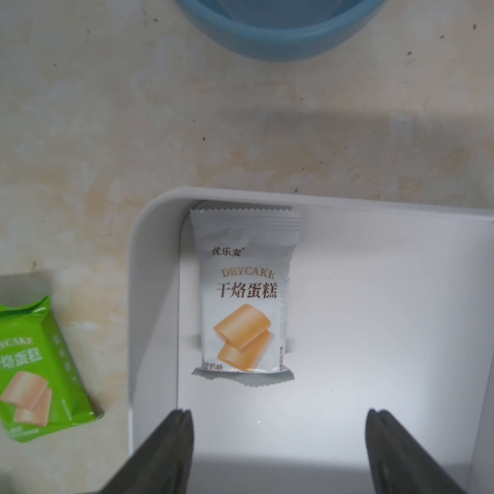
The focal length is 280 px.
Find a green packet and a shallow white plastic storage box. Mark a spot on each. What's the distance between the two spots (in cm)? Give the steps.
Green packet: pixel (16, 342), depth ≈ 14.7 cm
Shallow white plastic storage box: pixel (458, 314), depth ≈ 15.2 cm
Difference across the image ≈ 23.9 cm
Depth difference = 15.2 − 14.7 = 0.5 cm
Total distance = √(difference across the image² + depth difference²) = √(23.9² + 0.5²) = 23.9 cm
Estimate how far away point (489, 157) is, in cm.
14.0
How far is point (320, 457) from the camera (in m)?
0.163
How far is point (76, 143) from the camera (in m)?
0.142
